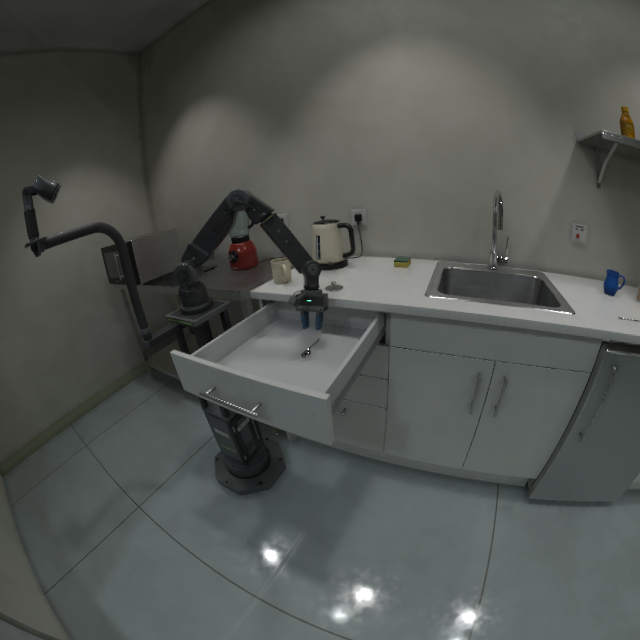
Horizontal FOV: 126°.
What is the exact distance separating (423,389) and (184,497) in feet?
4.170

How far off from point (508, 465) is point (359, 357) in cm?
86.8

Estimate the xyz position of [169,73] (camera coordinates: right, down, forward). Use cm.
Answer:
(-119.0, -195.0, 148.9)

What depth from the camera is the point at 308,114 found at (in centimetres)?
128.4

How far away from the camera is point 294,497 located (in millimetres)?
1202

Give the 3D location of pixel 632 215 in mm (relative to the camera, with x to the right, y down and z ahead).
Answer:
(1469, -491, 725)

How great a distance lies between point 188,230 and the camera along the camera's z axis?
2040mm

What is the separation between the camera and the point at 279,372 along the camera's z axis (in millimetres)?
851

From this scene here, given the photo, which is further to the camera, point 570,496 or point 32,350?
point 32,350

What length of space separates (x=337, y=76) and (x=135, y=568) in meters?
2.556

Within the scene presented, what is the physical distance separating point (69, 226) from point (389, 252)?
88.72 inches

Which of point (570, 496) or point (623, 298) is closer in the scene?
point (623, 298)

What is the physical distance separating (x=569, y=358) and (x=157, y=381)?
2.681m

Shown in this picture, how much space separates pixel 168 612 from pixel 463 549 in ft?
4.035

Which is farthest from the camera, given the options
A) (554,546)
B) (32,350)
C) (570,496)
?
(32,350)

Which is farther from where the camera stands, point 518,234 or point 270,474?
point 270,474

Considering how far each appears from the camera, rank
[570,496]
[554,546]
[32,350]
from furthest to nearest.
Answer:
[32,350] > [570,496] > [554,546]

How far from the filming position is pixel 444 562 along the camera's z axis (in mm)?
797

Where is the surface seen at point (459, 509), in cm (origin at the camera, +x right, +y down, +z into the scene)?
(62.9, 85.4, 101.1)

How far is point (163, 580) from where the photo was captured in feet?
2.456

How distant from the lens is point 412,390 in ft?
3.354

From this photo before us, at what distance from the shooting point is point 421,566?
80.6cm

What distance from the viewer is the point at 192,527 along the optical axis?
1027 millimetres
